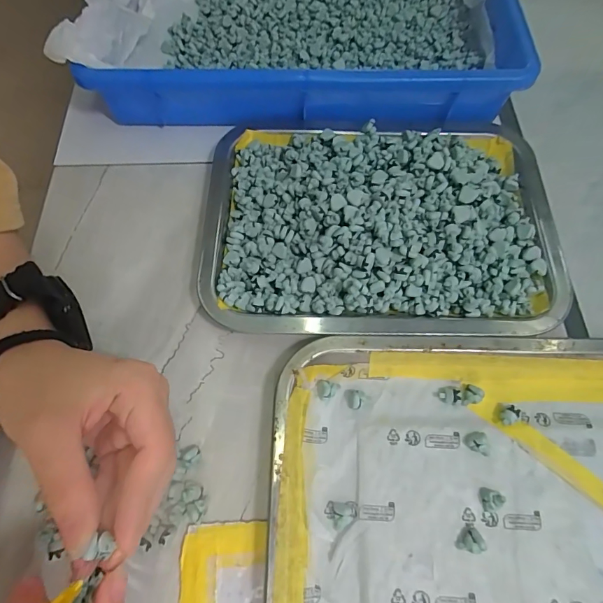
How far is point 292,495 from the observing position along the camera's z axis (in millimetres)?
244

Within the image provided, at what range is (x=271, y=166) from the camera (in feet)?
1.122

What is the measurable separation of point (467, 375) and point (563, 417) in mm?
68

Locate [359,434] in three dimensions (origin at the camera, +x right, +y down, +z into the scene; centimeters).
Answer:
(3.7, 8.6, 27.2)

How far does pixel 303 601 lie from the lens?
0.228 meters

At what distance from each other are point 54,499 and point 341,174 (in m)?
0.275

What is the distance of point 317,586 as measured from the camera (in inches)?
9.26

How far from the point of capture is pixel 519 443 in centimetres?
27.1

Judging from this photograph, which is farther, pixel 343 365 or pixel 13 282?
pixel 343 365

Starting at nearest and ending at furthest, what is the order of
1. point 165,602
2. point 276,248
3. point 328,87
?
1. point 165,602
2. point 276,248
3. point 328,87

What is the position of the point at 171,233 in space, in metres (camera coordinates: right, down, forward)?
(-0.106, -0.056, 0.343)

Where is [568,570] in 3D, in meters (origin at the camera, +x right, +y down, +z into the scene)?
(0.154, 0.155, 0.242)

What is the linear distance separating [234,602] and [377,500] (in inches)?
3.87

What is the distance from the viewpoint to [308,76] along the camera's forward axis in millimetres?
332

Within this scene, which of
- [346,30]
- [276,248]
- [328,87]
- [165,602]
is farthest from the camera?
[346,30]

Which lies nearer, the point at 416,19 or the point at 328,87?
the point at 328,87

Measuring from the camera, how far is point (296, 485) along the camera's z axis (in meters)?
0.248

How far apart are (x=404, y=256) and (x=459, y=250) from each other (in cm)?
4.6

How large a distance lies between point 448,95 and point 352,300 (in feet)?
0.735

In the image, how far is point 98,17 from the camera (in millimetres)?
343

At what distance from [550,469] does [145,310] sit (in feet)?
0.967

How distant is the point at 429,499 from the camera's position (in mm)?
256

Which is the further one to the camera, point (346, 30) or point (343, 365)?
point (346, 30)
